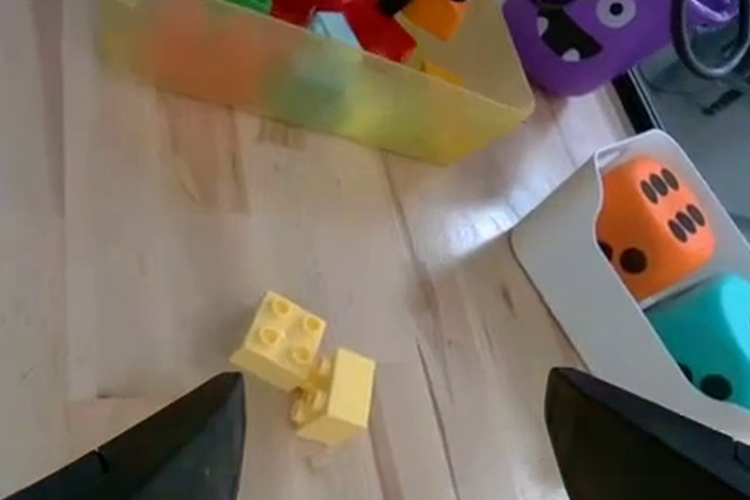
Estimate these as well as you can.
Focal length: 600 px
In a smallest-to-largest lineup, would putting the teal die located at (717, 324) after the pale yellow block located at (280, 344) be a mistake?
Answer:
No.
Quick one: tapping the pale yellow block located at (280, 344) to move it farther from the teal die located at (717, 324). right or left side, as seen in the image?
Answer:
Right.
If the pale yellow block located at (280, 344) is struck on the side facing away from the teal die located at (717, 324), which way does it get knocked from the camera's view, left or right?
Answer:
Right.
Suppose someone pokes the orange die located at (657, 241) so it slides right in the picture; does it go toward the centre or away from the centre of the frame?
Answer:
Away from the centre.
